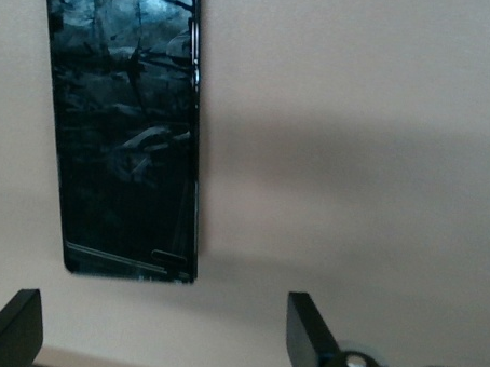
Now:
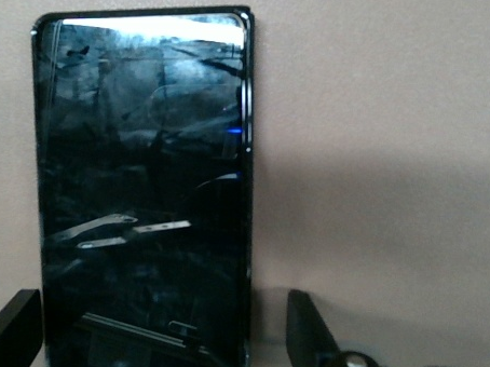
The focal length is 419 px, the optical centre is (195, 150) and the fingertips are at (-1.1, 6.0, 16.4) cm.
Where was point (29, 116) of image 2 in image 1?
[44, 38]
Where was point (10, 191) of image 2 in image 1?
[30, 94]
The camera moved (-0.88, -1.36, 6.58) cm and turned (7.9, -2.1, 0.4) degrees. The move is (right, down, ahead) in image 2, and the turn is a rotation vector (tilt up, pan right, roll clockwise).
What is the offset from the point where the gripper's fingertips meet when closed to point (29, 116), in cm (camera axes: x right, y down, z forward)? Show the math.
Match in image 1: (44, 38)
Lens distortion: small
With the camera's turn undone = (44, 38) rotated by (-7.9, 2.1, -0.4) degrees = (64, 100)
Disparity in x = 64 - 29 = 35 px
Pixels from centre = 64 - 195 = -131 px
Depth = (focal length × move right - pixels from centre × move ahead) / disparity = (419 × (-0.88) - (-131) × 6.58) / 35 = (-368.72 - (-861.98)) / 35 = 493.26 / 35 = 14.1 cm
Right of the camera = (x - centre x) × depth / focal length = (29 - 195) × 14.1 / 419 = -5.6 cm
Down from the camera = (y - centre y) × depth / focal length = (116 - 150) × 14.1 / 419 = -1.1 cm
Offset = (right, down, depth) - fingertips = (-5.6, -1.1, 14.1) - (-1.1, 6.0, 16.4) = (-4.5, -7.1, -2.3) cm
Would closing now pinch that exact spot? no
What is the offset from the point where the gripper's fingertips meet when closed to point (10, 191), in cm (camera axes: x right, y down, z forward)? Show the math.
Match in image 1: (30, 94)
Lens distortion: small
With the camera's turn undone = (30, 94) rotated by (-7.9, 2.1, -0.4) degrees = (49, 154)
Disparity in x = 49 - 10 = 39 px
Pixels from centre = 49 - 195 = -146 px
Depth = (focal length × move right - pixels from centre × move ahead) / disparity = (419 × (-0.88) - (-146) × 6.58) / 39 = (-368.72 - (-960.68)) / 39 = 591.96 / 39 = 15.2 cm
Right of the camera = (x - centre x) × depth / focal length = (10 - 195) × 15.2 / 419 = -6.7 cm
Down from the camera = (y - centre y) × depth / focal length = (191 - 150) × 15.2 / 419 = 1.5 cm
Offset = (right, down, depth) - fingertips = (-6.7, 1.5, 15.2) - (-1.1, 6.0, 16.4) = (-5.6, -4.5, -1.2) cm
Would closing now pinch that exact spot? no
